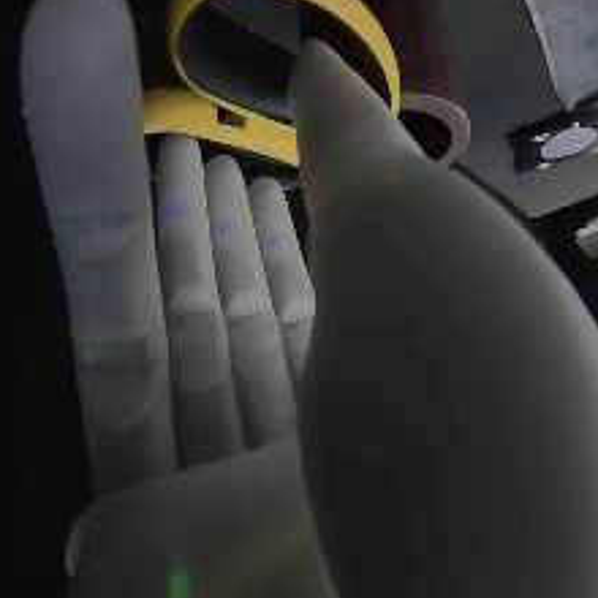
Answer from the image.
Tell me the distance from the viewpoint to the yellow-handled scissors located at (x=262, y=6). Round it. -> 8 inches
Tell me the distance from the viewpoint to the dark packet located at (x=577, y=131). Round it. -> 14 inches
Tell me the distance from the viewpoint to point (x=237, y=12). Round it. -> 8 inches
Tell me the distance from the viewpoint to point (x=243, y=12). Round it. -> 8 inches
